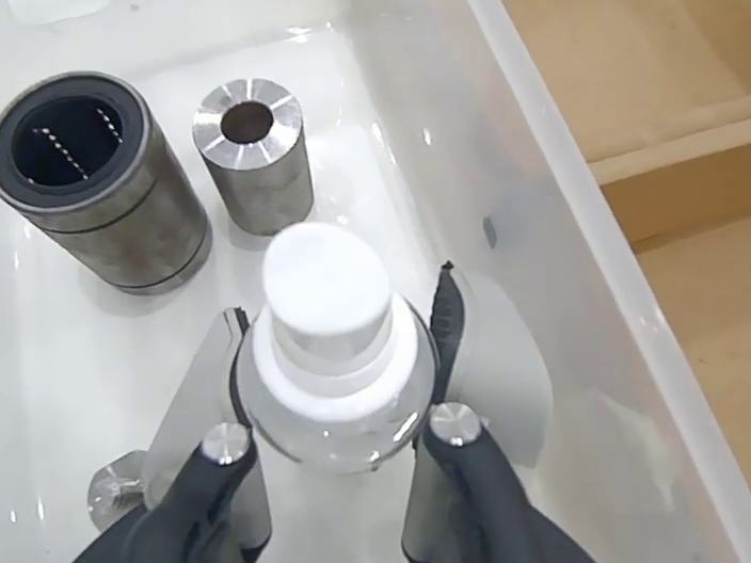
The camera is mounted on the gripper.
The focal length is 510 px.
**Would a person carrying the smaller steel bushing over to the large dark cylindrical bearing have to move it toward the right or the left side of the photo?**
left

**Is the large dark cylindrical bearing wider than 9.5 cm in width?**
no

